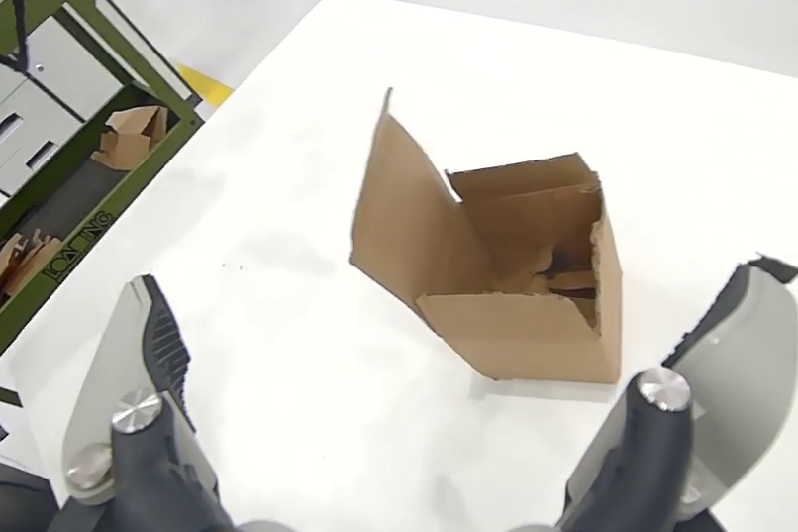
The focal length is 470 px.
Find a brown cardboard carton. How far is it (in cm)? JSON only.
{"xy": [137, 134], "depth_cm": 91.4}
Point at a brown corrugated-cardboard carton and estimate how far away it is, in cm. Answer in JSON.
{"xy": [510, 267], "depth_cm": 30.4}
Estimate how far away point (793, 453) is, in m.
0.23
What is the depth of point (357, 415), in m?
0.33
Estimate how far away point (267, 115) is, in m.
0.52
